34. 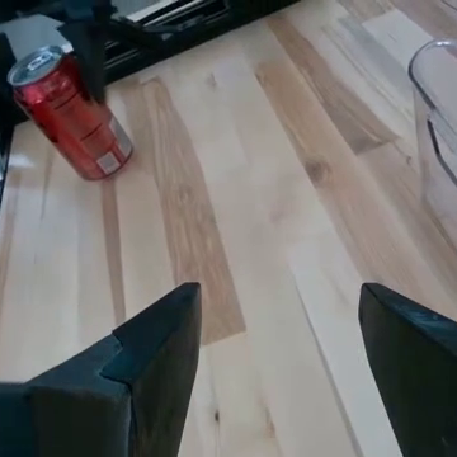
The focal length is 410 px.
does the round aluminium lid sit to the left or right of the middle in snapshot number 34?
Left.

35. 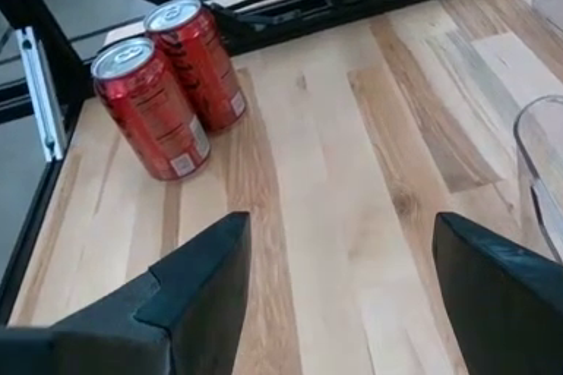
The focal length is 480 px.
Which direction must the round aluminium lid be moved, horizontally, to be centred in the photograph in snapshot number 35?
Right.

